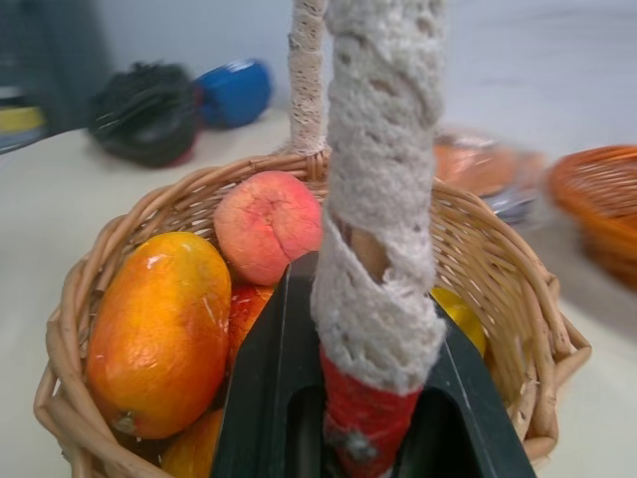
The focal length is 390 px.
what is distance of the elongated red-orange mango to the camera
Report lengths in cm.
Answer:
15.3 centimeters
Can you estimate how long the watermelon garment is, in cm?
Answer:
I can't see the watermelon garment here.
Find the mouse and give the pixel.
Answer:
I can't answer that: there isn't a mouse in the photo.
